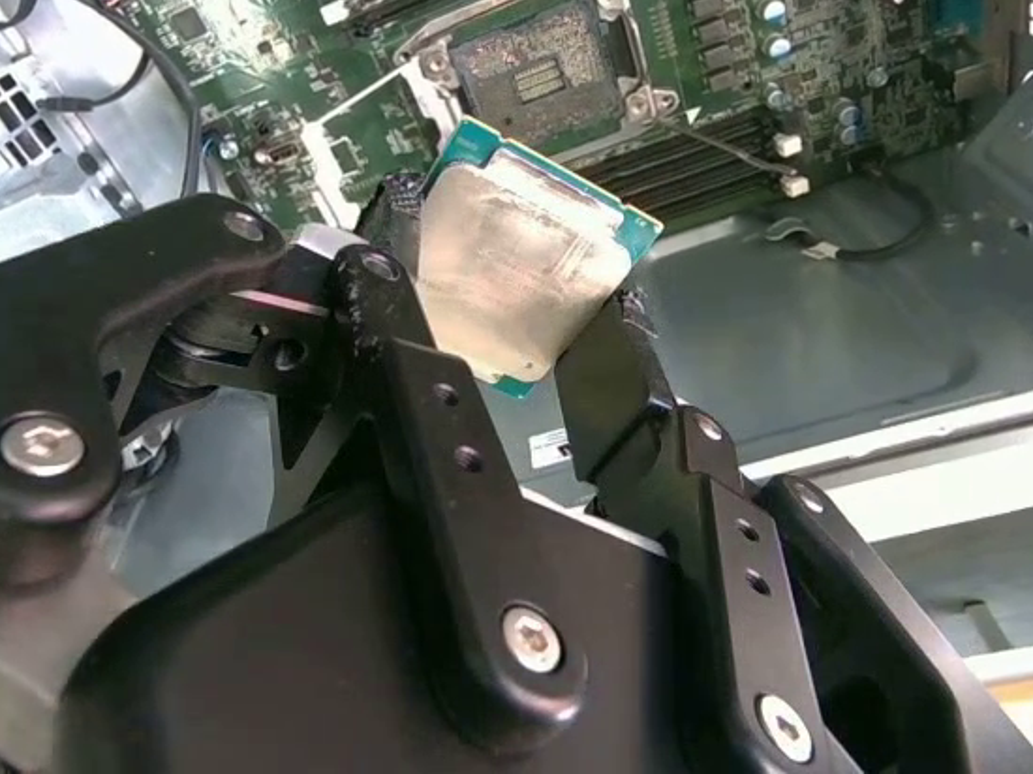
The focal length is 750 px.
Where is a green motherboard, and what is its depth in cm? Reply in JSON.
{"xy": [601, 14], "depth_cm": 28.6}
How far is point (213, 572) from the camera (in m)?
0.063
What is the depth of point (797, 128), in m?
0.296
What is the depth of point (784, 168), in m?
0.307
